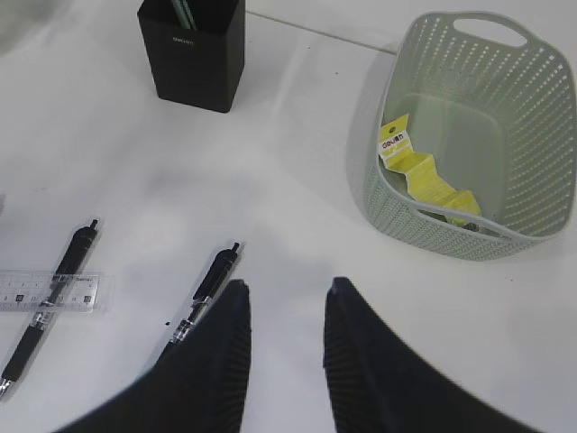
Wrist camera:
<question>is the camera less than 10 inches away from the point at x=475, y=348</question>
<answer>No.</answer>
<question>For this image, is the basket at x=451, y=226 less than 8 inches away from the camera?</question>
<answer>No.</answer>
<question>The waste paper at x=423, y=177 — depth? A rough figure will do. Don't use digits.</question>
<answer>Seventeen inches.</answer>
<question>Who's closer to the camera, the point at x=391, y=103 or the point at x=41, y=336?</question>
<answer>The point at x=41, y=336.</answer>
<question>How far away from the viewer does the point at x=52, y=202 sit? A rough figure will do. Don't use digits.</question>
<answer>Fifteen inches.</answer>
